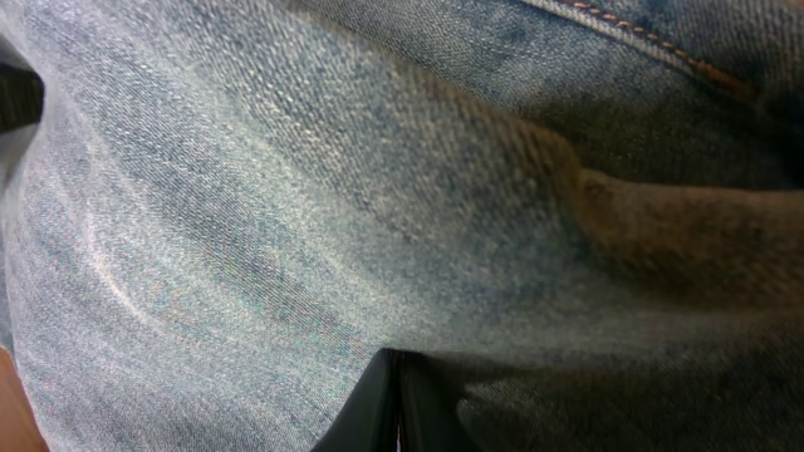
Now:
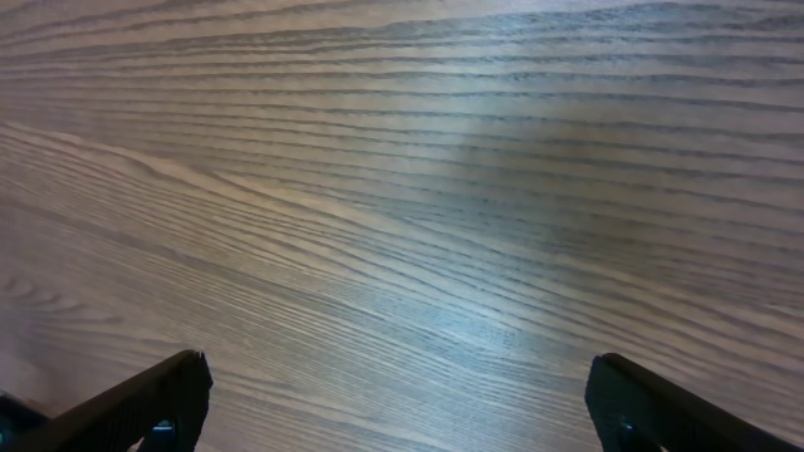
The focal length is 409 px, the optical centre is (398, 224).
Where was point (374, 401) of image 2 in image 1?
out of view
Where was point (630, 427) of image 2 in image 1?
on the gripper
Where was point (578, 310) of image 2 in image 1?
out of view
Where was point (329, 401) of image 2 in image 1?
out of view
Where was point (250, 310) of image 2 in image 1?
out of view
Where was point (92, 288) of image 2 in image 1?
out of view
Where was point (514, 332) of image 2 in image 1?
out of view
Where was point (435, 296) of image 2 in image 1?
out of view
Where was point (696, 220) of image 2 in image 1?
out of view
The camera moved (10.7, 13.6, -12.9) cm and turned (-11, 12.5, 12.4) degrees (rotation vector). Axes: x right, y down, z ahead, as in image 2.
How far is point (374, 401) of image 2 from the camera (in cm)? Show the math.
In image 1: out of view, so can't triangulate
Depth ≈ 29.7 cm
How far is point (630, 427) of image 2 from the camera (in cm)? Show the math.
In image 1: it moves with the camera, so can't triangulate
Depth ≈ 8.0 cm
